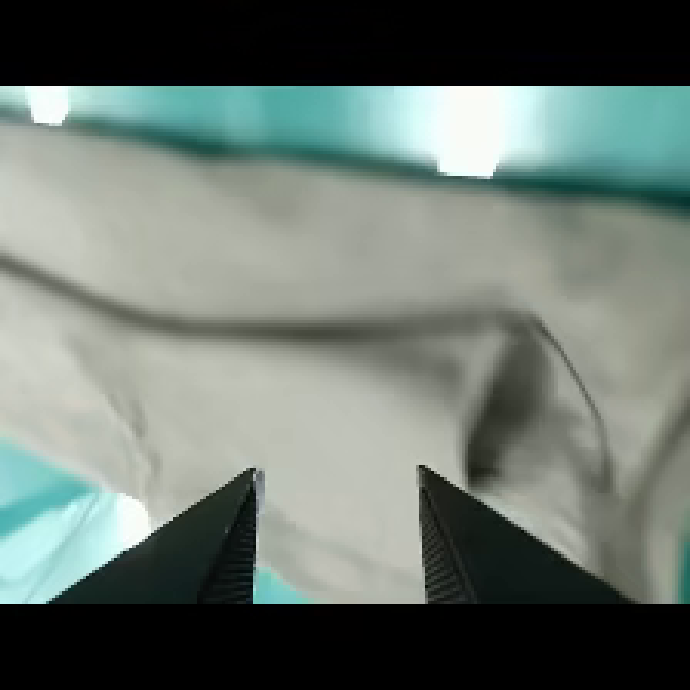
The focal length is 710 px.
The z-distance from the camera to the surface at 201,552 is 121 mm.
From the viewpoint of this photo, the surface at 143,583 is 109 mm away.
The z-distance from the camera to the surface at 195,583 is 114 mm.
